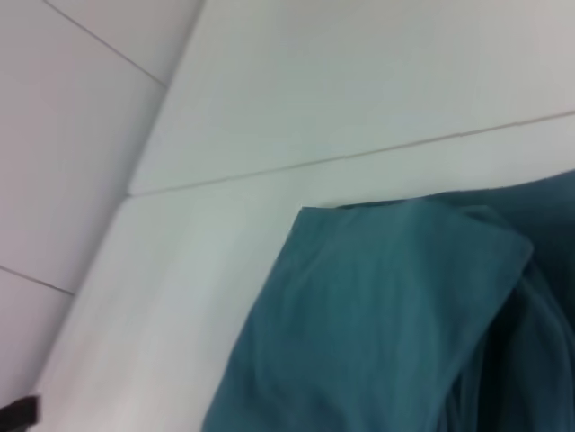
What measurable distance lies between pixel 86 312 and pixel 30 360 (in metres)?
0.131

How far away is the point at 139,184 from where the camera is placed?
0.866 metres

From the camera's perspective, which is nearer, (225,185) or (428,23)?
(428,23)

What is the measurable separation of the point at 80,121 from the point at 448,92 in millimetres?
617

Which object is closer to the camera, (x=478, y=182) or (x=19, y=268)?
(x=478, y=182)

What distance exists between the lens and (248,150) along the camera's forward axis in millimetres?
670

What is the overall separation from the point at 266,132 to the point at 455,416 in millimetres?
443

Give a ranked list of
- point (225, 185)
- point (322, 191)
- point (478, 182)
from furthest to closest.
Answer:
point (225, 185) > point (322, 191) > point (478, 182)

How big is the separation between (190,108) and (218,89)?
0.225ft

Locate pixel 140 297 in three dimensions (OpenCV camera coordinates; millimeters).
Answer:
(-193, 100, 693)

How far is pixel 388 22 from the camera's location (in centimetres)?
58.2

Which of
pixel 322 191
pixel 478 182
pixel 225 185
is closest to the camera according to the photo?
pixel 478 182

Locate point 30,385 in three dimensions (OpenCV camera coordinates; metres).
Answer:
(-0.391, 0.249, 0.818)

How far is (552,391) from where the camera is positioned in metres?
0.284

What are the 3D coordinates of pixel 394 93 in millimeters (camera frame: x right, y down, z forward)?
(97, -120, 521)

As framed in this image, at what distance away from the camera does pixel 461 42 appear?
19.19 inches

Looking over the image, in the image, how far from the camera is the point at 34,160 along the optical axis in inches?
32.55

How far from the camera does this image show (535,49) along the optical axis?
424mm

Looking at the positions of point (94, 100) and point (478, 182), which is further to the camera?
point (94, 100)

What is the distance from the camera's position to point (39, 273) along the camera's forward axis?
0.837 meters

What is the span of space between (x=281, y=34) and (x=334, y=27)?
4.55 inches

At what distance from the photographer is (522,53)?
1.417ft

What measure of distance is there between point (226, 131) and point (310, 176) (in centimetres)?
22.1
